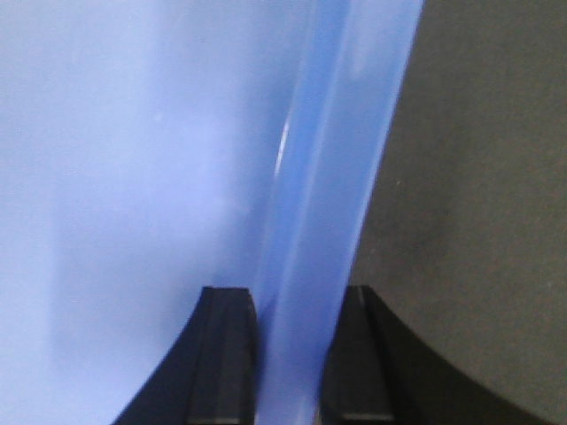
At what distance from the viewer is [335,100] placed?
107 mm

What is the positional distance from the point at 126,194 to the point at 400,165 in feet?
0.759

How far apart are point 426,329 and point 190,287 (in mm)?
224

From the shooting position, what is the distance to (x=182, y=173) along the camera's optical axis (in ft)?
0.455

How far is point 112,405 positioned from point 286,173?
9.8cm

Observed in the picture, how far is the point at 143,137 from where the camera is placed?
137mm

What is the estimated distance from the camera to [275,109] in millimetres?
135

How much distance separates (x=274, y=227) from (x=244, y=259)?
0.055 feet

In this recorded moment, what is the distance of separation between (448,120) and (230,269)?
24.2 centimetres

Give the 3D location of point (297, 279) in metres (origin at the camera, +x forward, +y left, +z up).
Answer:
(0.097, -0.003, -0.018)

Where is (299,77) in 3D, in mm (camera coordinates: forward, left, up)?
(133, -5, 36)

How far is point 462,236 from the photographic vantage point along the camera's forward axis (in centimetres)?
31.6

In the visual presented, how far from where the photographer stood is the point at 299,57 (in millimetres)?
132

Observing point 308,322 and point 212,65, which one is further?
point 212,65

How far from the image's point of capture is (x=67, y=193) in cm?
13.7

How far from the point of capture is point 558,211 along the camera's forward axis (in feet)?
1.018

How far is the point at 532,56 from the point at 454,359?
22.6 centimetres

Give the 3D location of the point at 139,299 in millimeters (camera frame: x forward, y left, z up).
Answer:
(144, 47, -33)

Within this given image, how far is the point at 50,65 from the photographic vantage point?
129 mm

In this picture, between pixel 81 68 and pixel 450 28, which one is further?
pixel 450 28

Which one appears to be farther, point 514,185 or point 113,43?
point 514,185

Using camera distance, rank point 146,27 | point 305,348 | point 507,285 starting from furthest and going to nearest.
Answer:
point 507,285 → point 146,27 → point 305,348

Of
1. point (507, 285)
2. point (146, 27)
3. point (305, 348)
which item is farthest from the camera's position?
point (507, 285)
